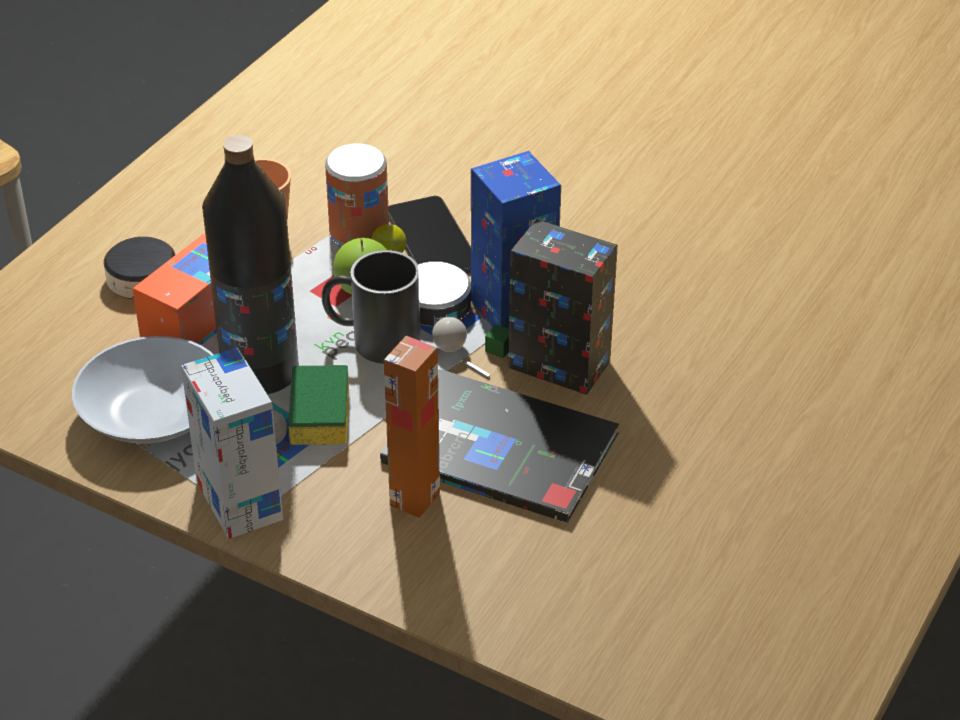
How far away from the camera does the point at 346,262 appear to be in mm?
2218

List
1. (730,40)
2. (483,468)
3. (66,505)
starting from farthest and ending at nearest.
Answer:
(66,505) > (730,40) > (483,468)

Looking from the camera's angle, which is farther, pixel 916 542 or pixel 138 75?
pixel 138 75

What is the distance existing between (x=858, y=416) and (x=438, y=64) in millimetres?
857

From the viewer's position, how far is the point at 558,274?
6.688 ft

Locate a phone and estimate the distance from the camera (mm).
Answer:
[431, 232], 2340 mm

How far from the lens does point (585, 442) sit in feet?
6.734

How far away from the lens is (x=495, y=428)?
2069 millimetres

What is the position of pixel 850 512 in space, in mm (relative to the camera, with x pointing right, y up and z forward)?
(389, -160, 1995)

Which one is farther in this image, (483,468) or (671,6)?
(671,6)

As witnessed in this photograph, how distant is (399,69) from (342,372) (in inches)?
26.33

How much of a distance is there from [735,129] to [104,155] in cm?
158.4

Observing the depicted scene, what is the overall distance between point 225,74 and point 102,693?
1.601 meters

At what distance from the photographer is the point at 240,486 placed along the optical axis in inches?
75.70

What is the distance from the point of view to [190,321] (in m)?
2.152

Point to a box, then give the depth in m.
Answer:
(561, 306), 2.065 m

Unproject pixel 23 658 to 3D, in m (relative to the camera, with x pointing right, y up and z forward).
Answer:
(-0.660, -0.432, 2.751)

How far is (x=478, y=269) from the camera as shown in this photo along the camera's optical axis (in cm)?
219.9

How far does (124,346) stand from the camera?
213.4 centimetres
